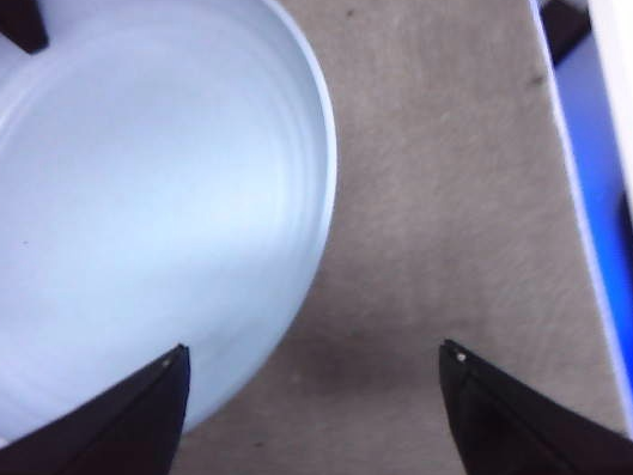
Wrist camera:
Between the spot at pixel (559, 125) and the spot at pixel (282, 117), the nearer to the camera turns out to be the spot at pixel (282, 117).
Measured from the camera, the closer of the spot at pixel (2, 254) and the spot at pixel (328, 342) is the spot at pixel (2, 254).
Going straight from the spot at pixel (274, 448) to the spot at pixel (328, 342) covers 9.2 cm.
From the camera's viewpoint, the farther of the spot at pixel (159, 113) and the spot at pixel (274, 448) is the spot at pixel (274, 448).
Along the camera's viewing axis, the spot at pixel (281, 434) is 40.6 cm out.
